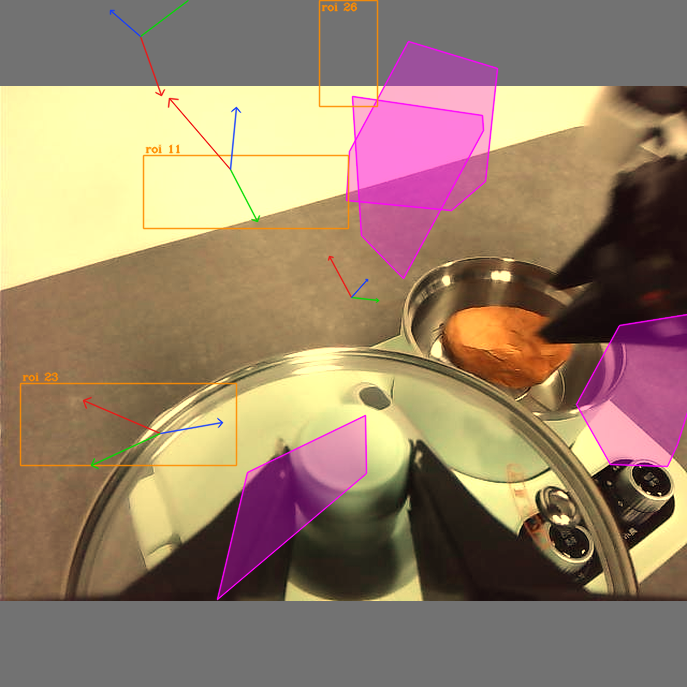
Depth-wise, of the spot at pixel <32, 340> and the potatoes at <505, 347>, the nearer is the potatoes at <505, 347>.
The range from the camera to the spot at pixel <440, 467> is 10.4cm.
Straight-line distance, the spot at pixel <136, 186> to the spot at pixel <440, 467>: 57.1cm.
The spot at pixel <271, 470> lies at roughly 10.4cm from the camera.
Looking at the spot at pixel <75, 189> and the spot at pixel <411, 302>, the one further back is the spot at pixel <75, 189>.
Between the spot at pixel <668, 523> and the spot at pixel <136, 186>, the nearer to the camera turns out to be the spot at pixel <668, 523>.
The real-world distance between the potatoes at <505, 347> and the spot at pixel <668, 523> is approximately 17.0cm.
